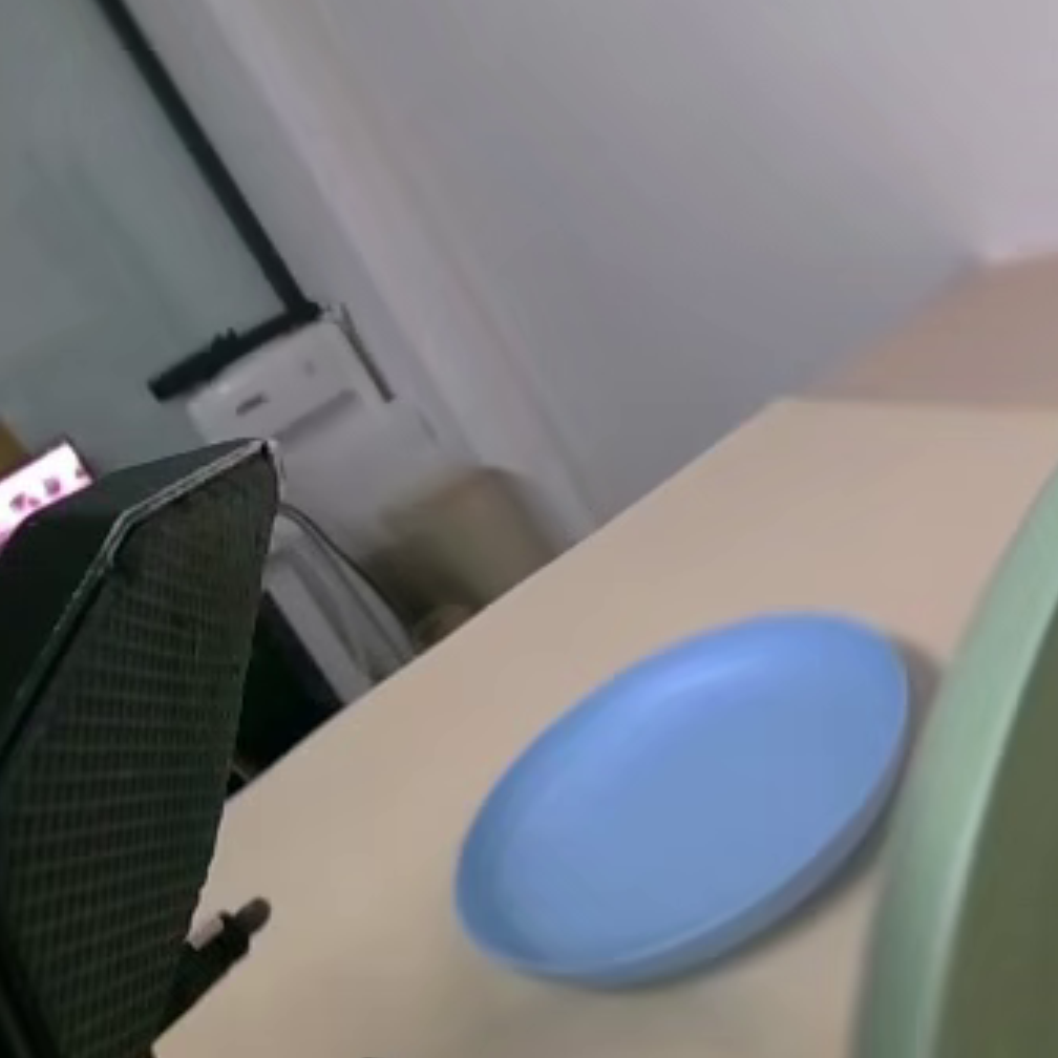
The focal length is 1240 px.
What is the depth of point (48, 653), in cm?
6.5
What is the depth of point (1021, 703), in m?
0.093
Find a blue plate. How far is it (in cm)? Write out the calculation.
Position in the image: (744, 732)
Opposite edges: (479, 943), (901, 662)
Span in the image = sqrt((901 - 479)^2 + (943 - 662)^2) = 507 px
True span: about 19.1 cm
Depth = focal length * true span / span in the image = 1240 * 19.1 / 507 = 46.7 cm
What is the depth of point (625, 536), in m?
0.819
